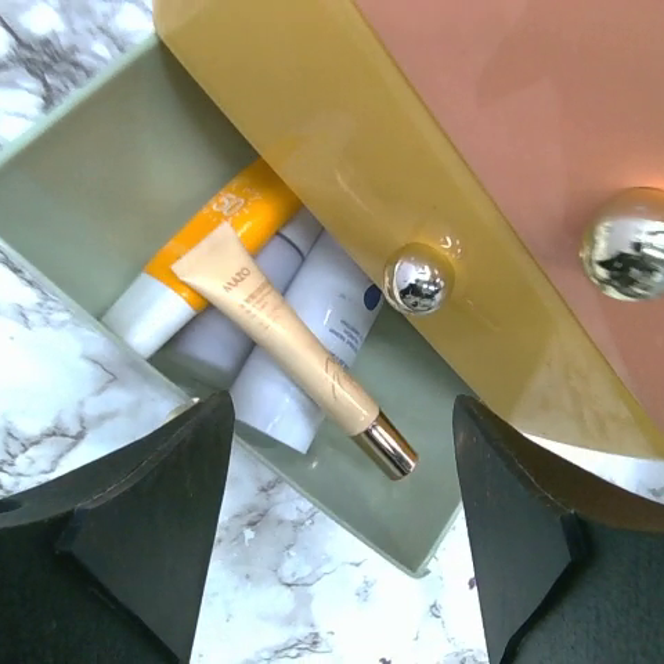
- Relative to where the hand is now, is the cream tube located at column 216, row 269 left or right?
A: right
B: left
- B: left
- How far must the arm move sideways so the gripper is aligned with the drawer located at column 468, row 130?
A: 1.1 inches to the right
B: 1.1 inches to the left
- A: 1.1 inches to the right
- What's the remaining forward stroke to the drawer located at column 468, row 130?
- 1.0 inches.
